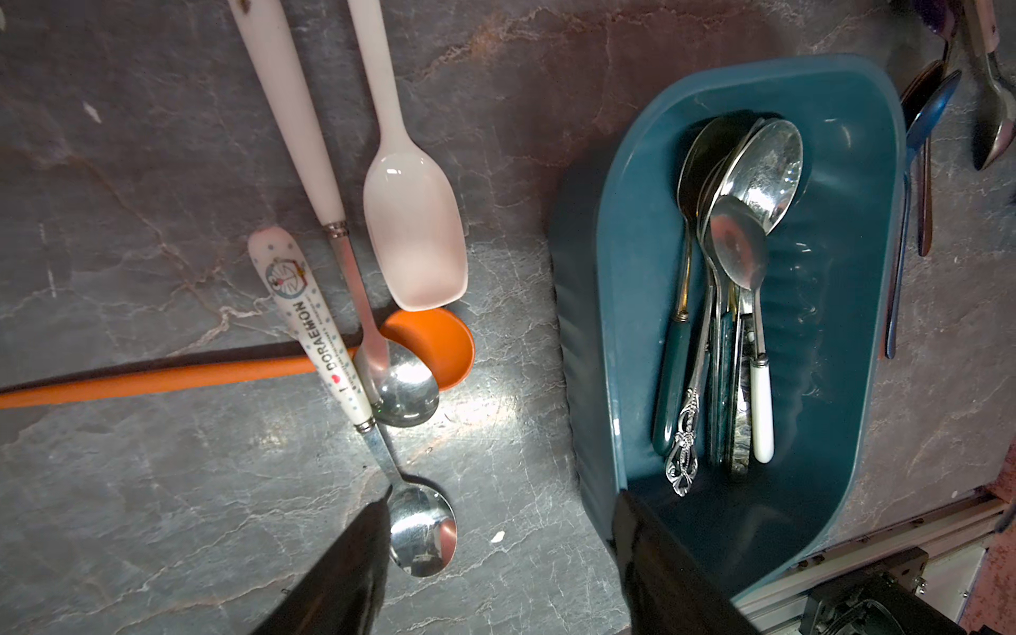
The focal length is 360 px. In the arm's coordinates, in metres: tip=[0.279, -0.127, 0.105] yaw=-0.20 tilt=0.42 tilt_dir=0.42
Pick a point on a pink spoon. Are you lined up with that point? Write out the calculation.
Pink spoon: pixel (411, 231)
Spot straight below the gripper: (447, 391)
Gap right in the picture ~ -0.013 m
Gap up in the picture ~ 0.069 m
Picture right, in the arm's axes = (cos(yaw), sin(yaw)) = (cos(-0.20), sin(-0.20)) = (0.980, -0.199)
Picture up, in the arm's axes = (-sin(yaw), cos(yaw)) = (0.199, 0.980)
Move = gap right * picture right + gap up * picture up = -0.013 * (0.980, -0.199) + 0.069 * (0.199, 0.980) = (0.001, 0.070) m
Goal = tip + move = (0.279, -0.127) + (0.001, 0.070) = (0.280, -0.057) m
Length of the move = sqrt(0.001**2 + 0.070**2) = 0.070 m
Lined up (within 0.02 m)? 0.070 >= 0.02, so no
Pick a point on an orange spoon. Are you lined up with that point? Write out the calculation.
Orange spoon: pixel (429, 339)
Spot straight below the gripper: (447, 391)
Gap right in the picture ~ -0.007 m
Gap up in the picture ~ 0.024 m
Picture right, in the arm's axes = (cos(yaw), sin(yaw)) = (cos(-0.20), sin(-0.20)) = (0.980, -0.199)
Picture up, in the arm's axes = (-sin(yaw), cos(yaw)) = (0.199, 0.980)
Move = gap right * picture right + gap up * picture up = -0.007 * (0.980, -0.199) + 0.024 * (0.199, 0.980) = (-0.002, 0.025) m
Goal = tip + move = (0.279, -0.127) + (-0.002, 0.025) = (0.277, -0.102) m
Length of the move = sqrt((-0.002)**2 + 0.025**2) = 0.025 m
Lined up (within 0.02 m)? 0.025 >= 0.02, so no
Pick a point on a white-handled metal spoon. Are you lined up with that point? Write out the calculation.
White-handled metal spoon: pixel (353, 276)
Spot straight below the gripper: (447, 391)
Gap right in the picture ~ -0.036 m
Gap up in the picture ~ 0.053 m
Picture right, in the arm's axes = (cos(yaw), sin(yaw)) = (cos(-0.20), sin(-0.20)) = (0.980, -0.199)
Picture up, in the arm's axes = (-sin(yaw), cos(yaw)) = (0.199, 0.980)
Move = gap right * picture right + gap up * picture up = -0.036 * (0.980, -0.199) + 0.053 * (0.199, 0.980) = (-0.025, 0.059) m
Goal = tip + move = (0.279, -0.127) + (-0.025, 0.059) = (0.254, -0.068) m
Length of the move = sqrt((-0.025)**2 + 0.059**2) = 0.064 m
Lined up (within 0.02 m)? 0.064 >= 0.02, so no
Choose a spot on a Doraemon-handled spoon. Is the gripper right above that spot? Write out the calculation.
Doraemon-handled spoon: pixel (318, 329)
Spot straight below the gripper: (447, 391)
Gap right in the picture ~ -0.050 m
Gap up in the picture ~ 0.036 m
Picture right, in the arm's axes = (cos(yaw), sin(yaw)) = (cos(-0.20), sin(-0.20)) = (0.980, -0.199)
Picture up, in the arm's axes = (-sin(yaw), cos(yaw)) = (0.199, 0.980)
Move = gap right * picture right + gap up * picture up = -0.050 * (0.980, -0.199) + 0.036 * (0.199, 0.980) = (-0.042, 0.045) m
Goal = tip + move = (0.279, -0.127) + (-0.042, 0.045) = (0.237, -0.082) m
Length of the move = sqrt((-0.042)**2 + 0.045**2) = 0.062 m
Lined up (within 0.02 m)? 0.062 >= 0.02, so no
